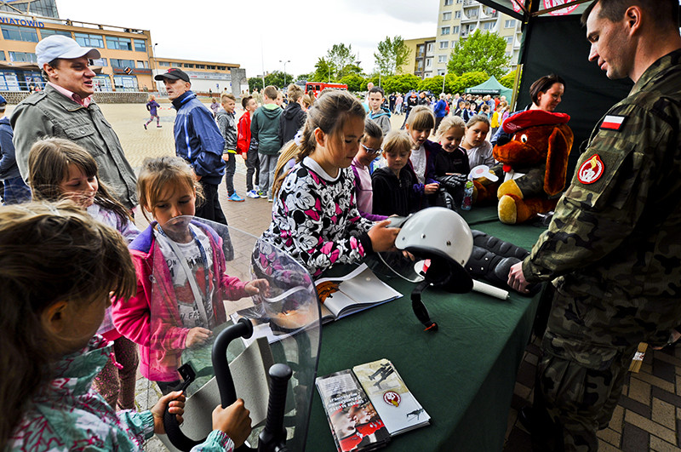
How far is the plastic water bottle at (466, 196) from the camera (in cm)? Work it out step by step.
Edge pixels: (471, 180), (465, 210)
True span ~ 32.1 cm
Span in pixels = sqrt((471 - 465)**2 + (210 - 180)**2) = 31 px
Focal length ~ 320 px
Depth = focal length * true span / span in pixels = 320 * 32.1 / 31 = 331.4 cm
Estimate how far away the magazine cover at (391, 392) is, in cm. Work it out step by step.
Edge pixels: (372, 361), (412, 430)
True span ~ 26.0 cm
Span in pixels = sqrt((412 - 372)**2 + (430 - 361)**2) = 80 px
Depth = focal length * true span / span in pixels = 320 * 26.0 / 80 = 104.0 cm
